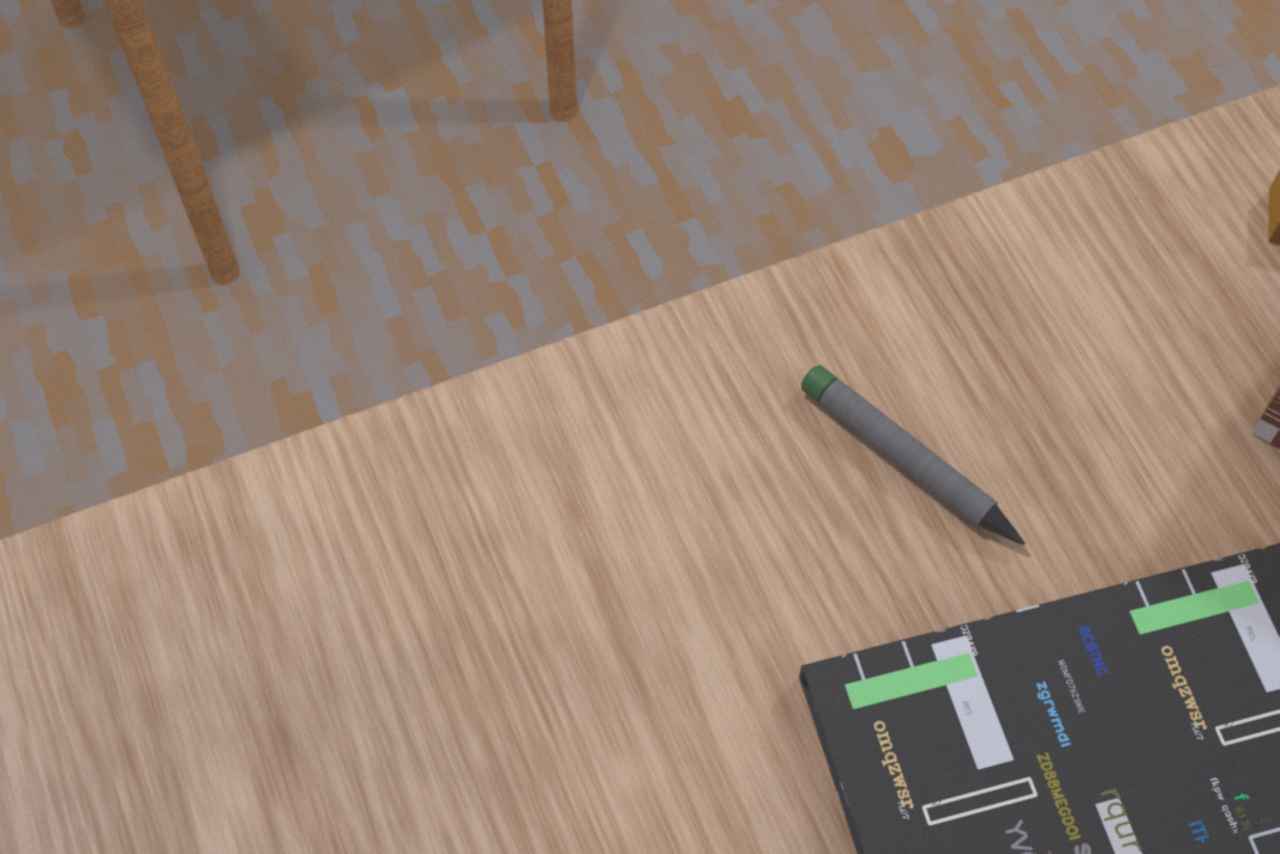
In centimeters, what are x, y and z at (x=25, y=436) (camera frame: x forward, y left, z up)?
(159.8, 56.5, -0.9)

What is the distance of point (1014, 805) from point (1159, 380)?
0.158m

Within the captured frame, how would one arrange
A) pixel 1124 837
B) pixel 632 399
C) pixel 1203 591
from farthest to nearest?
1. pixel 632 399
2. pixel 1203 591
3. pixel 1124 837

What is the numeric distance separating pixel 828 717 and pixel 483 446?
14.0cm

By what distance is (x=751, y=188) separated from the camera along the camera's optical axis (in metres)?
1.734

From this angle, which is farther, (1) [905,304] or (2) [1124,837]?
(1) [905,304]

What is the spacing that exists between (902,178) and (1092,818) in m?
1.313

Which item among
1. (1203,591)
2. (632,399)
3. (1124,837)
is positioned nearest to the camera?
(1124,837)

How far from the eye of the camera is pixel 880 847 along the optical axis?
480 millimetres

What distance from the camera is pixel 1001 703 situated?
500mm

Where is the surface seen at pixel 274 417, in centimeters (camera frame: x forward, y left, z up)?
(160.8, 33.8, 0.9)

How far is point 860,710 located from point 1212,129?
0.851 feet

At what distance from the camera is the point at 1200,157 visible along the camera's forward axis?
608mm

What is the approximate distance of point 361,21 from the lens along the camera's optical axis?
6.033 ft

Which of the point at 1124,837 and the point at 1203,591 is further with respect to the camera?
the point at 1203,591

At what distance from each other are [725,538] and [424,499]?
95 millimetres

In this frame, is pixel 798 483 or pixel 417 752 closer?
pixel 417 752

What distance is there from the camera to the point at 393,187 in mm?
1735

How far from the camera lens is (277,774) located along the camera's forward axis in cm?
50.1

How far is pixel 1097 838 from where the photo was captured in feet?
1.578

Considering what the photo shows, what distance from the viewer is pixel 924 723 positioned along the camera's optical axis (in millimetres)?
497

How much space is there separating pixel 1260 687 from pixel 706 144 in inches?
51.73

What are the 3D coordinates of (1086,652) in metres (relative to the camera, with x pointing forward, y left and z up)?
(0.507, -0.130, -0.066)
